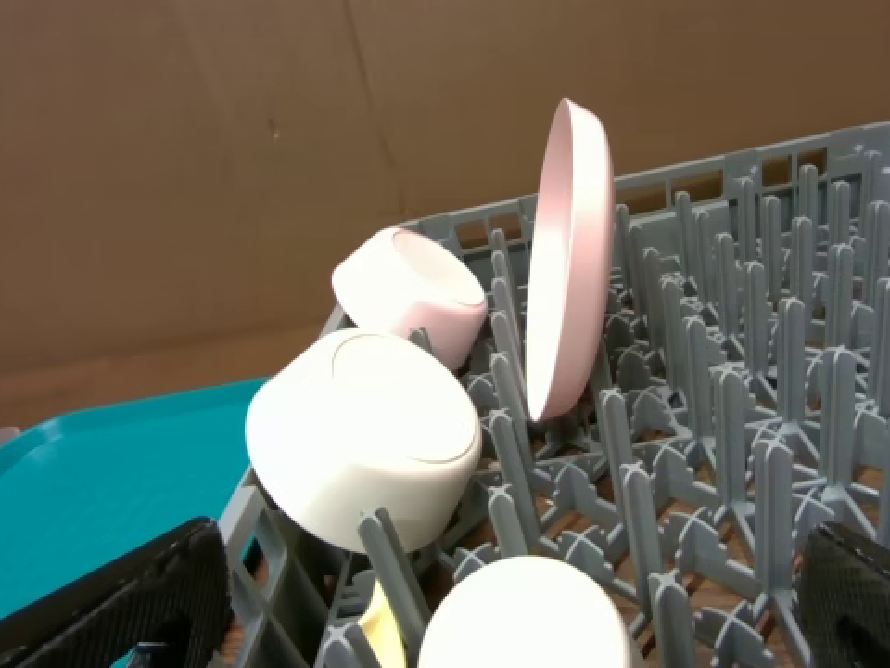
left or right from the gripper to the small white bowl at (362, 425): left
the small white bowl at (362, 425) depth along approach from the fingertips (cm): 15.2
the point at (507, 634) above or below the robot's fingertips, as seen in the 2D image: below
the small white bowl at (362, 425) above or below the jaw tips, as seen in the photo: above
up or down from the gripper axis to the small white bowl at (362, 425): down
